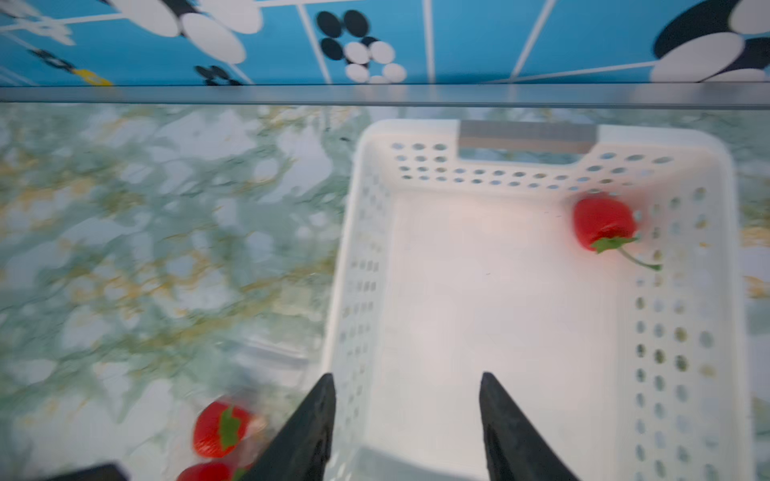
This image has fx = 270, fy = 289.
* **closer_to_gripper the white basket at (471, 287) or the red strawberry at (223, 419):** the white basket
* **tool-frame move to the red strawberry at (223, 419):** left: 0.150 m / down: 0.142 m / forward: 0.073 m
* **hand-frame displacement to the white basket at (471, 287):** right: 0.059 m / down: 0.050 m / forward: 0.122 m
